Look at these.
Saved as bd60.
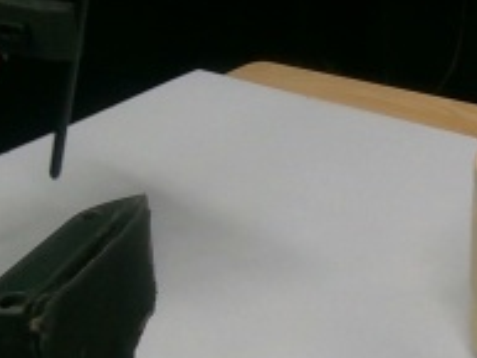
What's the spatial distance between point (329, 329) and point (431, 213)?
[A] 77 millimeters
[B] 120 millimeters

[B]

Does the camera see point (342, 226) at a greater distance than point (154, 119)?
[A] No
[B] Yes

[A]

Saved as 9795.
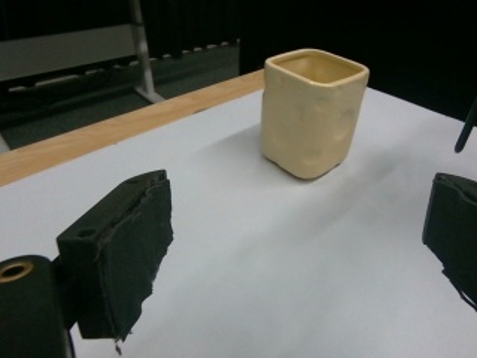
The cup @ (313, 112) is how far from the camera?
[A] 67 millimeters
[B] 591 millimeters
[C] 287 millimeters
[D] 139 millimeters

[C]

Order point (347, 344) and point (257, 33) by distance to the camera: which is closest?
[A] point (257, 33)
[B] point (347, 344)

[B]

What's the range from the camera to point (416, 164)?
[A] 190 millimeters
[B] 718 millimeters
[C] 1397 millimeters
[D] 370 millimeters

[D]

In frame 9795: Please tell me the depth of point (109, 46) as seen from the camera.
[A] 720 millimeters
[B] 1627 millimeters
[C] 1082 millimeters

[B]

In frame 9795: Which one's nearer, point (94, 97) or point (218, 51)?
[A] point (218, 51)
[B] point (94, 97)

[B]

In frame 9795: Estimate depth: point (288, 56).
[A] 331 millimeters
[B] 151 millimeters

[A]

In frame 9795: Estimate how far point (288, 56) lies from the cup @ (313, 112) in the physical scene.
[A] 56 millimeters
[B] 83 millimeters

[B]

